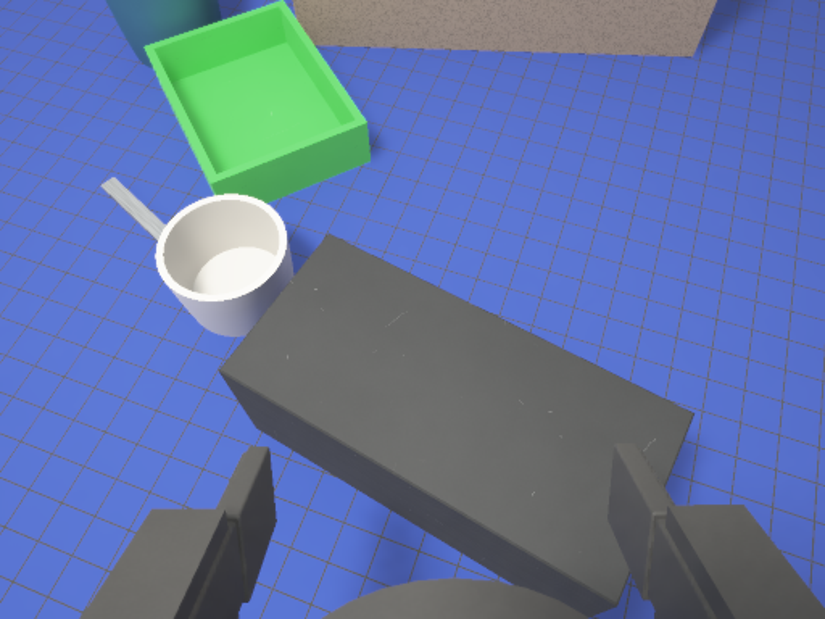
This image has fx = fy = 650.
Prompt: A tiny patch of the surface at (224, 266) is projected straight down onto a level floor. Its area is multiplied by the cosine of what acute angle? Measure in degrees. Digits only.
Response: 0

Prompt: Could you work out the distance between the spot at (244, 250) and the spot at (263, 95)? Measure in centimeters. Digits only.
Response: 11.7

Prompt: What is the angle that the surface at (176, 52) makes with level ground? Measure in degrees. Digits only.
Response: 90

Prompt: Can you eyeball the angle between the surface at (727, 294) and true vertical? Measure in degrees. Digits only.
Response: 90

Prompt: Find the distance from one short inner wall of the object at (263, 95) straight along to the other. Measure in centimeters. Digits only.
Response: 11.2

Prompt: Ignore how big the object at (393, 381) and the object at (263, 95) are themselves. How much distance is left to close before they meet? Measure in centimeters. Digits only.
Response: 8.4

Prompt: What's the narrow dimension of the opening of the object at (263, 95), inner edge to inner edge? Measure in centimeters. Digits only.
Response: 8.1

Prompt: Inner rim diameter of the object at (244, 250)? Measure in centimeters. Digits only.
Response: 5.5

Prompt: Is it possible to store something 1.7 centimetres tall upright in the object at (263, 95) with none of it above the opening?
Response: Yes.

